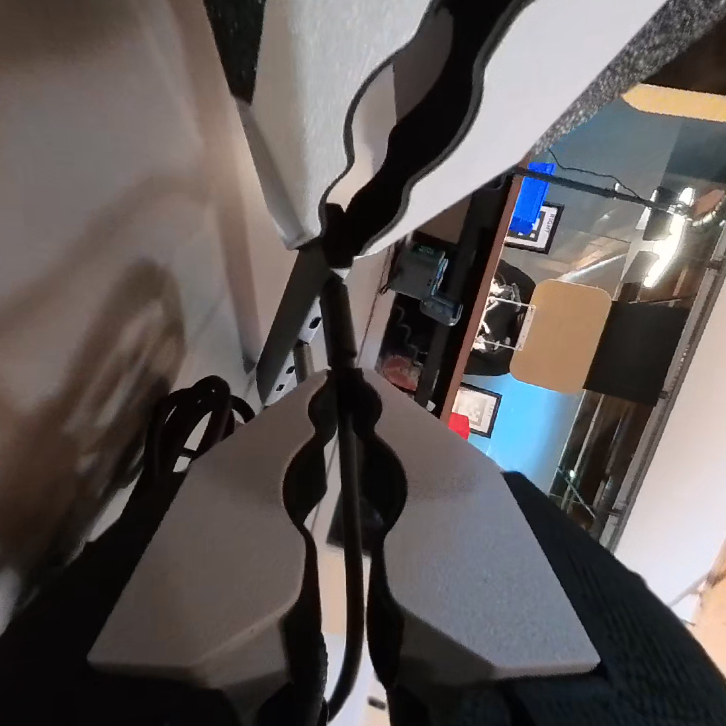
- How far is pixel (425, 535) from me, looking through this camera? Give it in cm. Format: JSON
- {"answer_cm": 8.0}
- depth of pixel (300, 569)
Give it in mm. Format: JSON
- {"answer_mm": 73}
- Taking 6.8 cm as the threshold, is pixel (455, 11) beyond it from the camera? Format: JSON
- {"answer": true}
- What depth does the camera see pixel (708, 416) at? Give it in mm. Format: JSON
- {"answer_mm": 3704}
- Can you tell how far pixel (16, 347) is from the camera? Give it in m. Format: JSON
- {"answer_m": 0.108}
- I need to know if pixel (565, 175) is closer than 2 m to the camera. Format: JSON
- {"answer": false}
